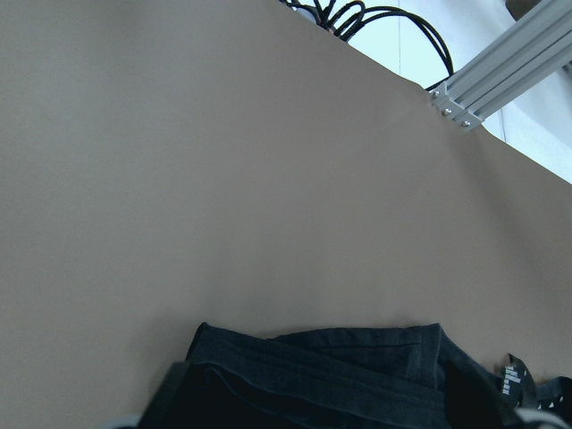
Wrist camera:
- what depth is the spot at pixel <451, 262> at
[cm] Leave out the unit.
= 40.6
- what depth is the spot at pixel <414, 299> at
[cm] Leave out the unit.
= 36.1
- what depth is the spot at pixel <291, 411> at
[cm] Leave out the unit.
= 24.9
